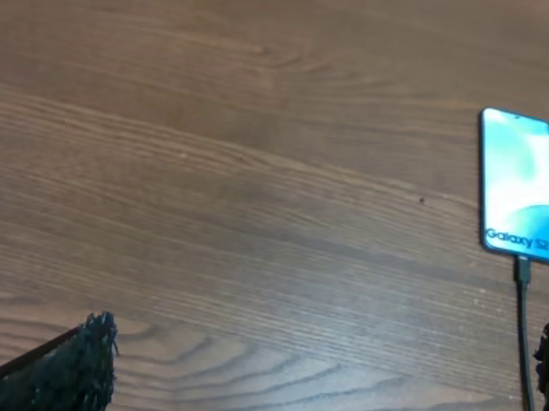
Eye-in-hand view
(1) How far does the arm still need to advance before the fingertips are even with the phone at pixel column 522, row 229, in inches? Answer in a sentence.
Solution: The approach-axis offset between the TCP and the phone at pixel column 522, row 229 is 10.5 in.
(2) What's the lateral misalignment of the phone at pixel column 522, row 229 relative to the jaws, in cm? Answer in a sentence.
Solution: To line the gripper up with the phone at pixel column 522, row 229, it needs to move 16.6 cm right.
